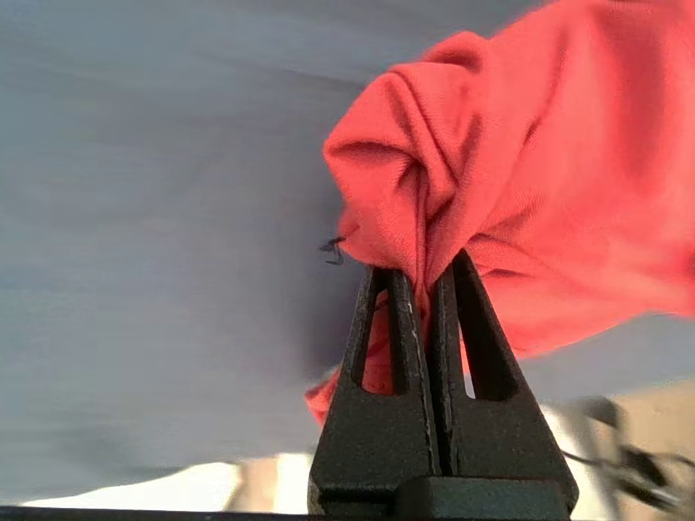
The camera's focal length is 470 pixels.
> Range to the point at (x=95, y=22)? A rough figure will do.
Looks like 132 millimetres.
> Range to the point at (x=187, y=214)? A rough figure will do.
Looks like 145 millimetres.
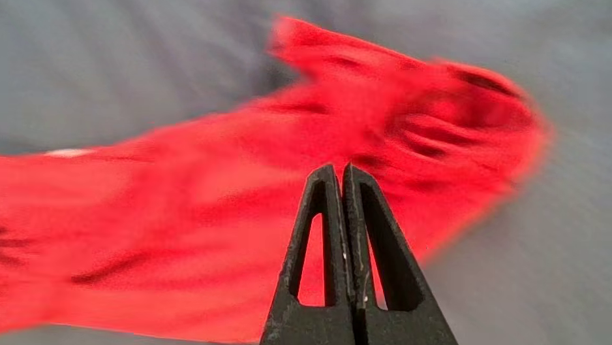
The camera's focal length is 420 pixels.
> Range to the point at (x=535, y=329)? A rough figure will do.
Looks like 285 millimetres.
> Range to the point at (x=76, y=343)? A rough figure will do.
Looks like 334 millimetres.
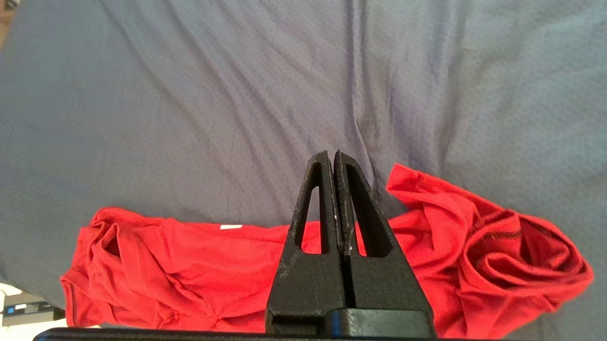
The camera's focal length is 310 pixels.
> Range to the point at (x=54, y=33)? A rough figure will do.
Looks like 516 millimetres.
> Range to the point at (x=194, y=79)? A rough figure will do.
Looks like 432 millimetres.
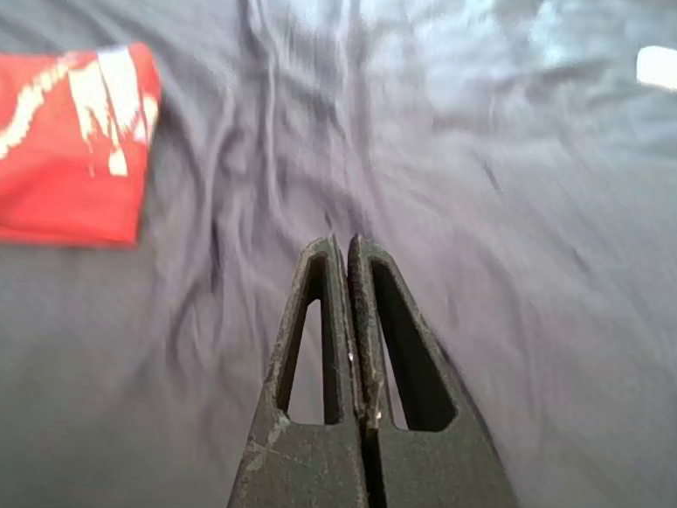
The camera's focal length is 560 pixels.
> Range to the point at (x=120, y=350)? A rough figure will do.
Looks like 324 millimetres.
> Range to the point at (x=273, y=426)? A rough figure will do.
Looks like 83 millimetres.
